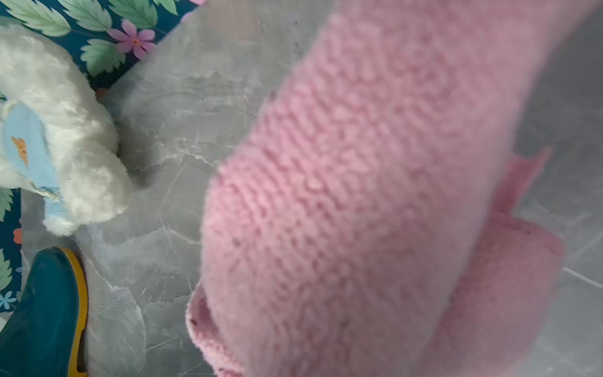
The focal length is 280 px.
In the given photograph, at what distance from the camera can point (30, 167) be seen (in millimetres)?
329

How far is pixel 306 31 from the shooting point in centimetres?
27.0

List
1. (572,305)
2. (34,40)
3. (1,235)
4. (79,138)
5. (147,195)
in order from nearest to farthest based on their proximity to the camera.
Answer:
1. (572,305)
2. (34,40)
3. (79,138)
4. (147,195)
5. (1,235)

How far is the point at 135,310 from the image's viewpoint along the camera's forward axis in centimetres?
34.2

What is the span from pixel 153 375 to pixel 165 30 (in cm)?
40.0

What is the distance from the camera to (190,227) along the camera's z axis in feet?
1.021

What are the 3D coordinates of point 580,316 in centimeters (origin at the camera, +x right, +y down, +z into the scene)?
(15.0, 6.5, 15.9)

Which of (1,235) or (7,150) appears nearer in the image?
(7,150)

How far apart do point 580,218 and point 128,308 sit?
1.441ft

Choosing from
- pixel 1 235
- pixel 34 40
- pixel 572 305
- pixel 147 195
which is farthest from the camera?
pixel 1 235

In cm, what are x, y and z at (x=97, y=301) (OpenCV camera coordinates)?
(-29.4, 15.2, 38.6)

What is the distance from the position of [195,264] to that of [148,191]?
0.123m

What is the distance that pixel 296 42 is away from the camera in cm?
27.4

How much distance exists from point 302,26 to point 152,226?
270mm

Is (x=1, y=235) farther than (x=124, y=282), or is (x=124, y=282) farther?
(x=1, y=235)

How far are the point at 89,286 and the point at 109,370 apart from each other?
0.119m

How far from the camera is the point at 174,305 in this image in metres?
0.309

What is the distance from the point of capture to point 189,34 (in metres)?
0.355

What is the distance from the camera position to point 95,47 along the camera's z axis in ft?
1.227

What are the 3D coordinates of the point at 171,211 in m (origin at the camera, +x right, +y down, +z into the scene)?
(-0.156, 0.026, 0.330)

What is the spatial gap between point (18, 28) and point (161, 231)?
0.710 ft

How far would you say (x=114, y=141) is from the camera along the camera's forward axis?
0.368 m

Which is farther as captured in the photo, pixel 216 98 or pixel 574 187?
pixel 216 98
